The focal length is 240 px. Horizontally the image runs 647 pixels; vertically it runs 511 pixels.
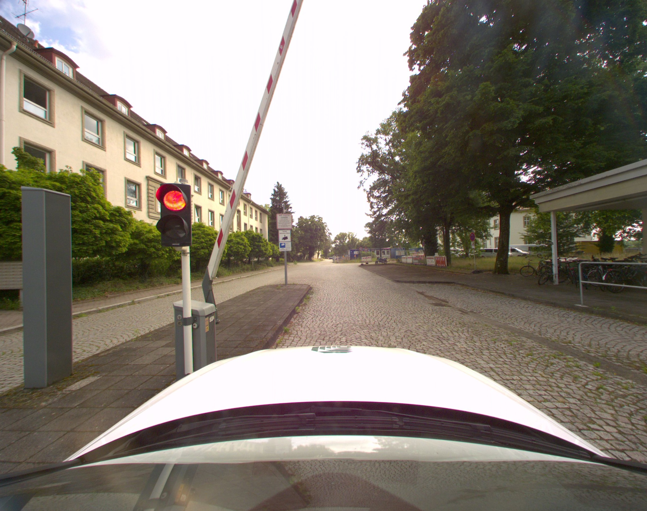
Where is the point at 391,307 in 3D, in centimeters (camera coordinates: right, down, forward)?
(197, 163, 754)

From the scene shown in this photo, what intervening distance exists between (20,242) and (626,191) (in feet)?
62.0

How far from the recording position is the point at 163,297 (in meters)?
11.9

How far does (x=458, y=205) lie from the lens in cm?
1519

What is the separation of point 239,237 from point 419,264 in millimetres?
21667

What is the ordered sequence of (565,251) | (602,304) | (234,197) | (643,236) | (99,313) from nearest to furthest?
(234,197), (602,304), (99,313), (643,236), (565,251)

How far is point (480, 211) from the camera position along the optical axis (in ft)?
50.6

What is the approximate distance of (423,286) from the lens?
12.8 meters

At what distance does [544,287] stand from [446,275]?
7.79 m

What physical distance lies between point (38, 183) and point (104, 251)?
304 centimetres

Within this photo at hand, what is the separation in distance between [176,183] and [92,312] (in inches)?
376

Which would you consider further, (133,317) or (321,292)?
(321,292)

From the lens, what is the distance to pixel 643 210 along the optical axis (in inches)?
393

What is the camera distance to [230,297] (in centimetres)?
974

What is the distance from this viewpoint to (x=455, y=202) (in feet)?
55.3

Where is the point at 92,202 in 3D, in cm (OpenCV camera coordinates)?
(-947, -205, 973)

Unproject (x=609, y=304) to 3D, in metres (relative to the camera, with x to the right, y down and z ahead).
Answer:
(7.22, 1.28, 6.20)

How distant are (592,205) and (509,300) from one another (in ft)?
15.8

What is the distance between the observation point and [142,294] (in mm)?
11924

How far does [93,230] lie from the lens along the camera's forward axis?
9362 millimetres

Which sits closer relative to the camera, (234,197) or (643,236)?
(234,197)

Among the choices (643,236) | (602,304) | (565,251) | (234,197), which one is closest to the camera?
(234,197)

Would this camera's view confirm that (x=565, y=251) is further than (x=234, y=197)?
Yes
